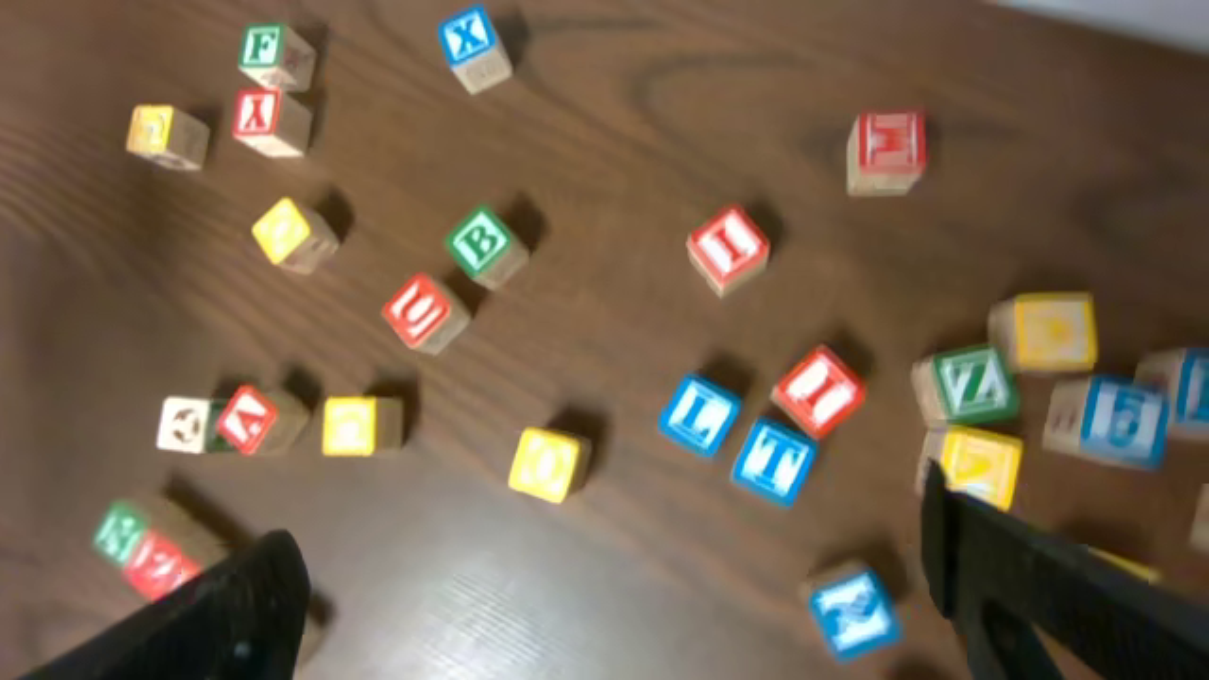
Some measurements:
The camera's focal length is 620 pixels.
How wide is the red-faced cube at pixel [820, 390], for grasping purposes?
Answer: 3.4 cm
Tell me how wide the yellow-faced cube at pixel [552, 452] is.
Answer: 3.4 cm
